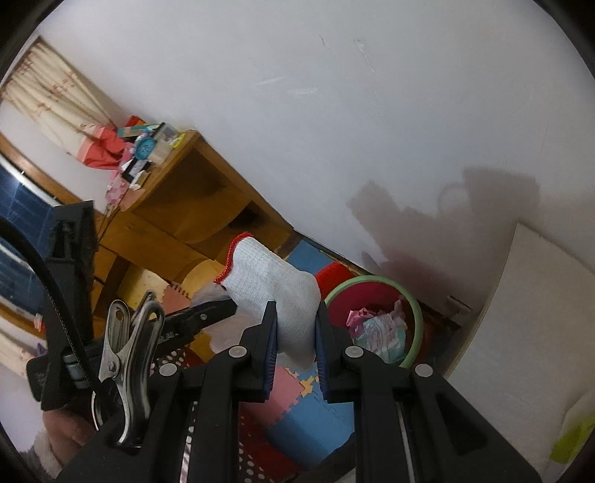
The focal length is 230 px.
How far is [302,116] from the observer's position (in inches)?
11.04

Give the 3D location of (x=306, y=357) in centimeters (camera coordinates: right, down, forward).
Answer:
(0.5, 5.7, 11.1)

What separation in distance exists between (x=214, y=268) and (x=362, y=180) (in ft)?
4.49

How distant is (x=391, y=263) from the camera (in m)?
0.62

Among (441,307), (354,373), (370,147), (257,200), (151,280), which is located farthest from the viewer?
(151,280)

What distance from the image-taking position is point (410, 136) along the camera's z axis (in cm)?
19.3

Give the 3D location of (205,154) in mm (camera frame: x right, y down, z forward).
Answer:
(-327, -339, 723)

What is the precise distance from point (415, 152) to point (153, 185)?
832 mm

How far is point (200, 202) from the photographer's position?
109.9 cm

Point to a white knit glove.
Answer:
[275,286]

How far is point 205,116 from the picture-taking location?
478mm

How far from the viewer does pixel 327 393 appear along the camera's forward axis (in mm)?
69

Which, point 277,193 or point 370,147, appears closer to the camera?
point 370,147

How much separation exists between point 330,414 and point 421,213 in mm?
890

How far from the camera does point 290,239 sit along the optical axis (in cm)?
123.9

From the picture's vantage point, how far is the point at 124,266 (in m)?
1.55

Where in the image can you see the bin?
(413, 308)

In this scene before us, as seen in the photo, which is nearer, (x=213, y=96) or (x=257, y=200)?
(x=213, y=96)

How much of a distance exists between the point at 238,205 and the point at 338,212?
0.54m
